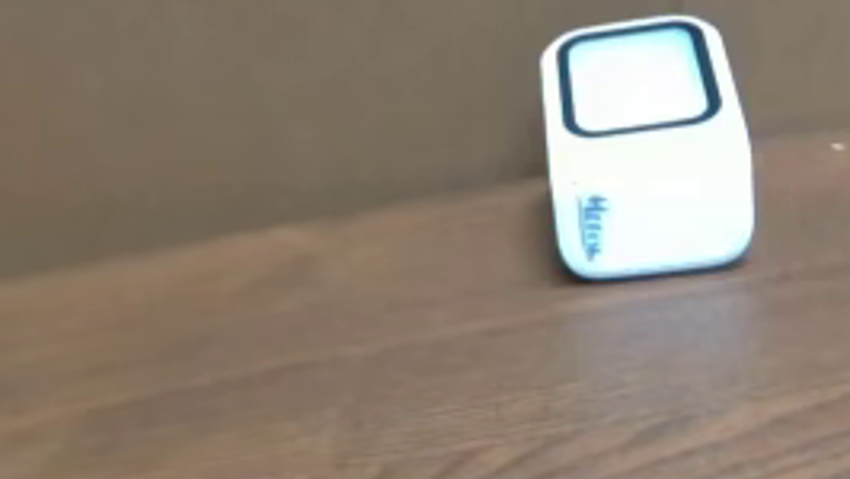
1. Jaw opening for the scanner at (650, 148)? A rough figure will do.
roughly 9 cm
